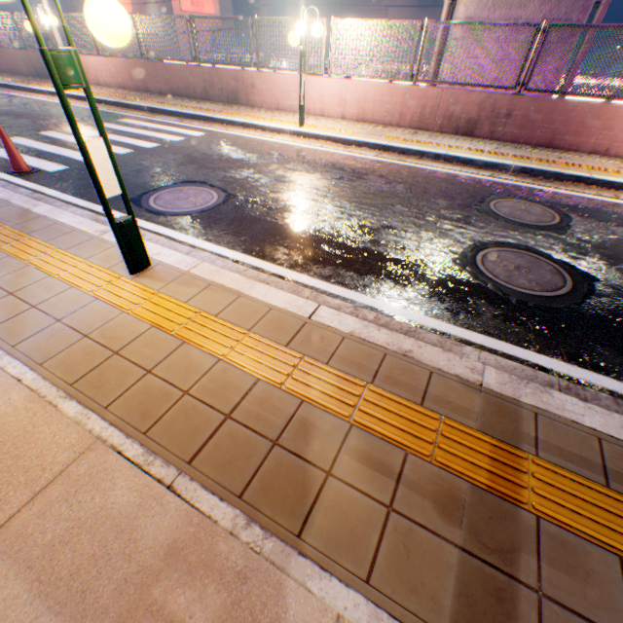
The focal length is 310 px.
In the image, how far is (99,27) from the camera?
2.11 meters

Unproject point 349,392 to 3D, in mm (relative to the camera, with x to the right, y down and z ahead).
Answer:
(258, 545, 2090)

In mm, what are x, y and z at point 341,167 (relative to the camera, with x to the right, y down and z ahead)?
(634, -3065, 6648)

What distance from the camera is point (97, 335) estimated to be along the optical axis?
7.89ft

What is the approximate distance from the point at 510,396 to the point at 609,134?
336 inches

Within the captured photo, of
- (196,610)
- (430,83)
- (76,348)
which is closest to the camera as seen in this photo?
(196,610)

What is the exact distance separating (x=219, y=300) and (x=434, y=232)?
10.7ft

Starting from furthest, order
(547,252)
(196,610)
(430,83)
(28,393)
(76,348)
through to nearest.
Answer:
(430,83) → (547,252) → (76,348) → (28,393) → (196,610)

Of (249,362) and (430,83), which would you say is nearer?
(249,362)

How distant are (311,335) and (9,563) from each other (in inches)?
77.2

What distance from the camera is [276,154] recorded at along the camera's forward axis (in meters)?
7.27

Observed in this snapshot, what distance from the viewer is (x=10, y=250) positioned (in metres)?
3.25

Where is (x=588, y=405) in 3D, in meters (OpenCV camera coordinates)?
(1.86, 0.63, 2.09)

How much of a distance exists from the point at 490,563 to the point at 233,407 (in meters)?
1.53

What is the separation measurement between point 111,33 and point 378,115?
332 inches

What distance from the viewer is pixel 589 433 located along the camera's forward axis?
6.35 ft

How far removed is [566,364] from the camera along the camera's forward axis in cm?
264

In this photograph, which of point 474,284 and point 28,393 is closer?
point 28,393

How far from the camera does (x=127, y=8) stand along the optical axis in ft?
100

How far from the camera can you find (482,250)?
13.5 feet

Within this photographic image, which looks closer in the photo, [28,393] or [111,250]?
[28,393]

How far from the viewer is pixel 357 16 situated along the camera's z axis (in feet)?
139

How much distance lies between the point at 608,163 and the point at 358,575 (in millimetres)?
9665
